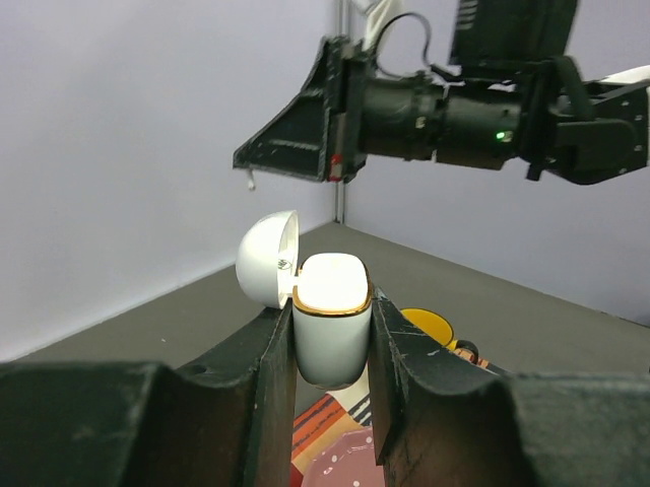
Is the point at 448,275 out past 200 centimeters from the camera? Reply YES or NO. NO
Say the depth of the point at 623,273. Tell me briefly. The camera is separated from the point at 623,273 by 70.5 centimeters.
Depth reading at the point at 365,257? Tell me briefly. The estimated depth of the point at 365,257 from the camera is 88.1 centimeters.
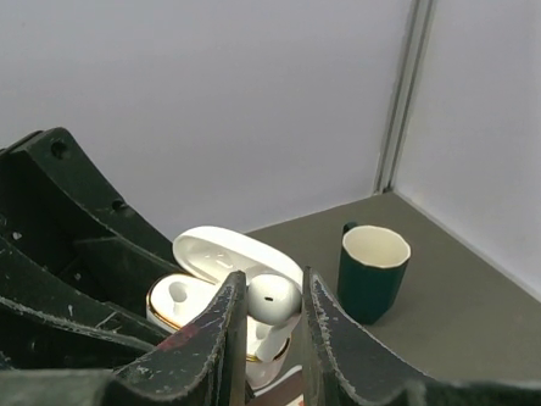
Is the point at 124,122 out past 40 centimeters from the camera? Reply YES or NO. YES
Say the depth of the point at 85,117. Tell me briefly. The camera is separated from the point at 85,117 by 61.5 centimeters.
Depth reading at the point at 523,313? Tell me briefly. The estimated depth of the point at 523,313 from the camera is 66.0 centimeters.
